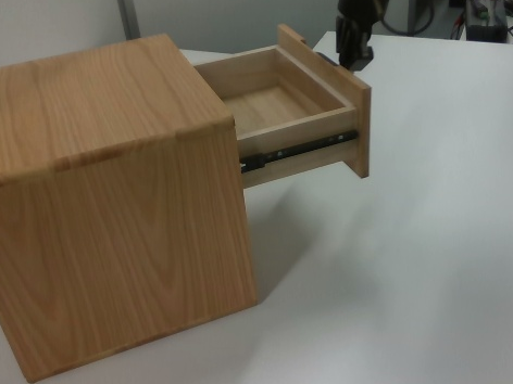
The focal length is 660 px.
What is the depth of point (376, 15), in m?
0.99
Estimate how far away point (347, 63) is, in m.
1.05
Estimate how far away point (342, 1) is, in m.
0.99
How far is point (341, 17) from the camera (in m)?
1.08
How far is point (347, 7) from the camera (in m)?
0.99
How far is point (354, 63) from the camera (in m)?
1.03
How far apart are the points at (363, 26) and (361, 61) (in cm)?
5.4
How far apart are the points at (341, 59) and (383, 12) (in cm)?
11.2
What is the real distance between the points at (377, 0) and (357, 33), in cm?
5.9
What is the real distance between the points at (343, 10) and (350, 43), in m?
0.06
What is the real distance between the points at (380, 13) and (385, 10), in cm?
1.0
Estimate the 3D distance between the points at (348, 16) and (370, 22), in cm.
3.4
